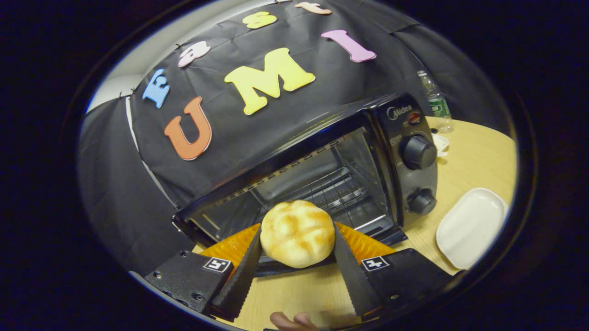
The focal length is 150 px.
Estimate the camera's range to pixel (x=246, y=178). Answer in a sentence.
As far as I can tell, pixel (x=246, y=178) is 0.129 metres from the camera.
Tell me the distance from the viewpoint to pixel (x=260, y=62). Tell me briefly.
The depth of pixel (x=260, y=62) is 0.514 metres.
Depth estimate for pixel (x=215, y=70), please. Tell me briefly.
Pixel (x=215, y=70) has a depth from the camera of 0.509 metres.
